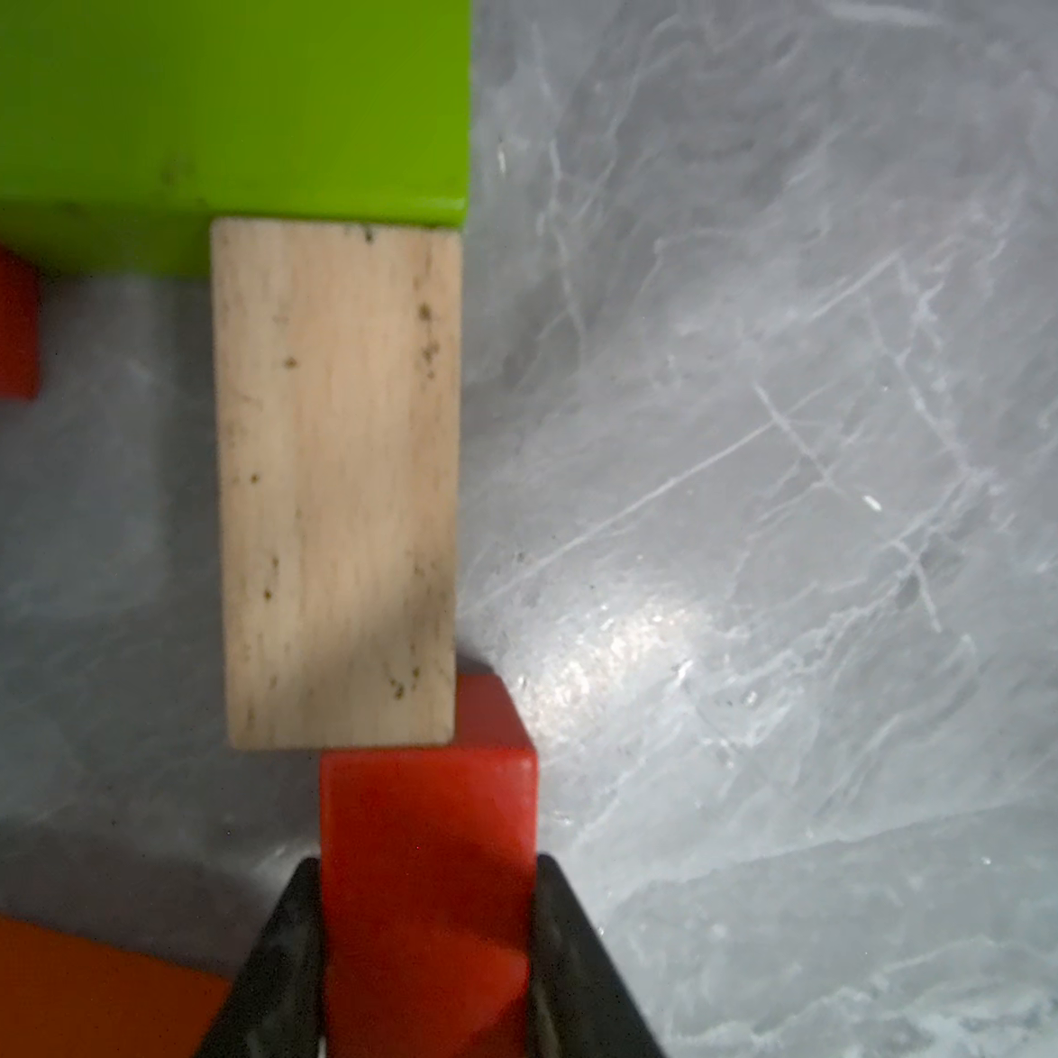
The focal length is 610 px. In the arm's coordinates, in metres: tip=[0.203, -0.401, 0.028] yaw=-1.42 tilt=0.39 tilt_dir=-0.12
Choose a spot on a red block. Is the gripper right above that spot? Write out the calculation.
Red block: pixel (429, 805)
Spot straight below the gripper: (446, 885)
Offset right in the image ≈ -0.004 m
Offset up in the image ≈ 0.020 m
Image right, in the arm's axes = (cos(yaw), sin(yaw)) = (cos(-1.42), sin(-1.42)) = (0.150, -0.989)
Image up, in the arm's axes = (-sin(yaw), cos(yaw)) = (0.989, 0.150)
Move = offset right × image right + offset up × image up = -0.004 × (0.150, -0.989) + 0.020 × (0.989, 0.150) = (0.019, 0.007) m
Target = tip + move = (0.203, -0.401) + (0.019, 0.007) = (0.222, -0.394) m
Distance to move = √(0.019² + 0.007²) = 0.02025 m
Lined up (within 0.02 m)? 0.02025 ≥ 0.02, so no
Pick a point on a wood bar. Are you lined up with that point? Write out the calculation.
Wood bar: pixel (340, 487)
Spot straight below the gripper: (446, 885)
Offset right in the image ≈ -0.014 m
Offset up in the image ≈ 0.059 m
Image right, in the arm's axes = (cos(yaw), sin(yaw)) = (cos(-1.42), sin(-1.42)) = (0.150, -0.989)
Image up, in the arm's axes = (-sin(yaw), cos(yaw)) = (0.989, 0.150)
Move = offset right × image right + offset up × image up = -0.014 × (0.150, -0.989) + 0.059 × (0.989, 0.150) = (0.056, 0.023) m
Target = tip + move = (0.203, -0.401) + (0.056, 0.023) = (0.259, -0.378) m
Distance to move = √(0.056² + 0.023²) = 0.061 m
Lined up (within 0.02 m)? 0.061 ≥ 0.02, so no
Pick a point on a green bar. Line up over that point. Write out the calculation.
Green bar: pixel (186, 112)
Spot straight below the gripper: (446, 885)
Offset right in the image ≈ -0.030 m
Offset up in the image ≈ 0.097 m
Image right, in the arm's axes = (cos(yaw), sin(yaw)) = (cos(-1.42), sin(-1.42)) = (0.150, -0.989)
Image up, in the arm's axes = (-sin(yaw), cos(yaw)) = (0.989, 0.150)
Move = offset right × image right + offset up × image up = -0.030 × (0.150, -0.989) + 0.097 × (0.989, 0.150) = (0.091, 0.044) m
Target = tip + move = (0.203, -0.401) + (0.091, 0.044) = (0.294, -0.357) m
Distance to move = √(0.091² + 0.044²) = 0.101 m
Already lined up (within 0.02 m)? 0.101 ≥ 0.02, so no
